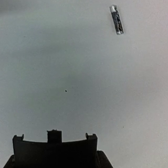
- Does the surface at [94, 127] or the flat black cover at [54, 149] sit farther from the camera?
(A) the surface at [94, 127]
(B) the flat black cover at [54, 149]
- (A) the surface at [94, 127]
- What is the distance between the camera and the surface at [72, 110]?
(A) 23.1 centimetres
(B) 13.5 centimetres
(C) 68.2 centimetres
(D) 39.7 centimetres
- (A) 23.1 centimetres
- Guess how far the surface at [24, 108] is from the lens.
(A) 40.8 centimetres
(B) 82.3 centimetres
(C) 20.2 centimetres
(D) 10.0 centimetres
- (C) 20.2 centimetres
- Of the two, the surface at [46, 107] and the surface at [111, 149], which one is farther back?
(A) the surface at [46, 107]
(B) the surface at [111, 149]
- (B) the surface at [111, 149]
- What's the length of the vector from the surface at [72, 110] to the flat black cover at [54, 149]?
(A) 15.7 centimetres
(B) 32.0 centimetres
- (A) 15.7 centimetres
